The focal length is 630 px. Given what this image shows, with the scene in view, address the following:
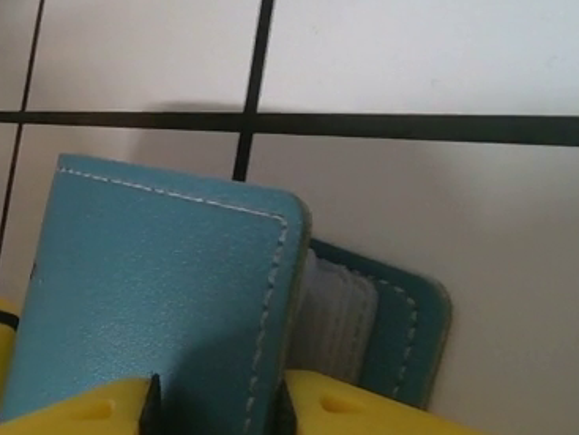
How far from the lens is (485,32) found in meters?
0.093

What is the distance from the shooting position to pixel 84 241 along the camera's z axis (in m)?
0.109

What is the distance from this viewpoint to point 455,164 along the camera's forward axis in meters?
0.094

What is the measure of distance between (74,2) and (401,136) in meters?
0.118

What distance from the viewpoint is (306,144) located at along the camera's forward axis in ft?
0.367

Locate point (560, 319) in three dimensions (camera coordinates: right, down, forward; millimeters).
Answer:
(33, 13, 83)

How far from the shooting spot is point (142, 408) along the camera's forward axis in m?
0.078

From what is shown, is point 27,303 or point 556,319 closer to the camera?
point 556,319

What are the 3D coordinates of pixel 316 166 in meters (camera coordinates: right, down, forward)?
(0.004, -0.009, 0.110)

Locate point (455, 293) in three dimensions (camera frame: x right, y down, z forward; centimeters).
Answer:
(2.3, 1.1, 9.2)

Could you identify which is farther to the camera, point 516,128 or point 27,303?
point 27,303

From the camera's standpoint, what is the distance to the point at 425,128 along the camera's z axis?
3.85 inches

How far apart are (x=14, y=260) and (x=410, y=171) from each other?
0.425 feet

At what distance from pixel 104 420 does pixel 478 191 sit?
0.059m

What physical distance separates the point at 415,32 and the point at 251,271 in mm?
47

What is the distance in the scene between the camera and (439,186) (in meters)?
0.095

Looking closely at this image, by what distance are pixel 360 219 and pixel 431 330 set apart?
21 millimetres

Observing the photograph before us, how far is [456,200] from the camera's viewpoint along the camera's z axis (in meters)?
0.094

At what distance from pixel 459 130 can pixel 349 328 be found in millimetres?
34

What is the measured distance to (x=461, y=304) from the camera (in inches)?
3.61

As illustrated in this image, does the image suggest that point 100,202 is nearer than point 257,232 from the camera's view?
No
